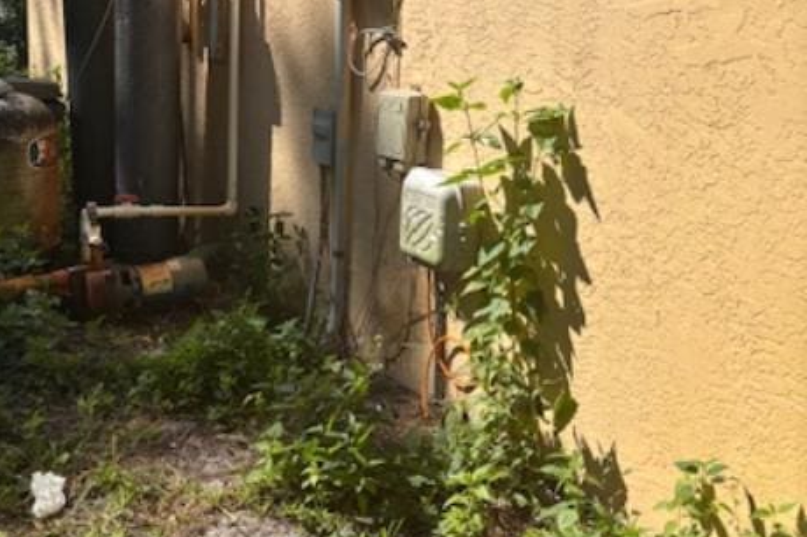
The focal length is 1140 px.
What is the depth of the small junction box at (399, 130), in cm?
376.8
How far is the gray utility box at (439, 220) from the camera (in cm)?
342.8
